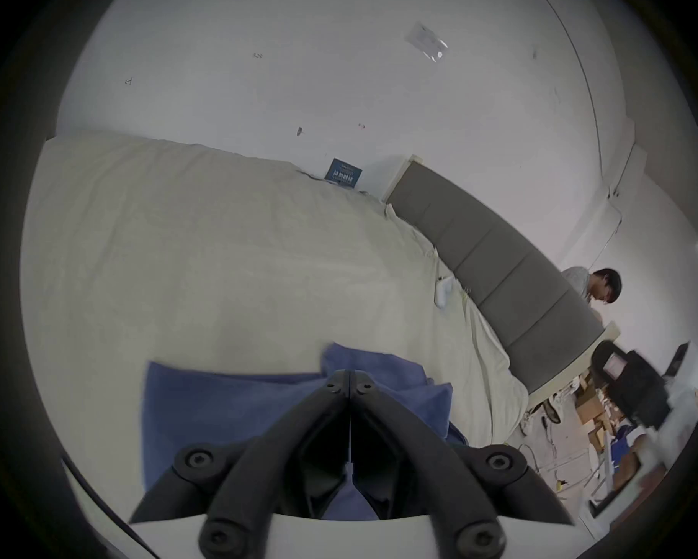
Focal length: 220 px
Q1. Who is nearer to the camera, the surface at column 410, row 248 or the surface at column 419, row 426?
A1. the surface at column 419, row 426

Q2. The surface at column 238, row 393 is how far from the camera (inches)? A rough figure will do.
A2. ~8 inches

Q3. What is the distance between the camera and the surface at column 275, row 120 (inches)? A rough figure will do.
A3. ~31 inches

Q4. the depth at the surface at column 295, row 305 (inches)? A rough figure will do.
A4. ~13 inches

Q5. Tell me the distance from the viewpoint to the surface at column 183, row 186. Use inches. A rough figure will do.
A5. ~16 inches

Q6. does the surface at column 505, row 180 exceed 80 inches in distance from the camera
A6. no

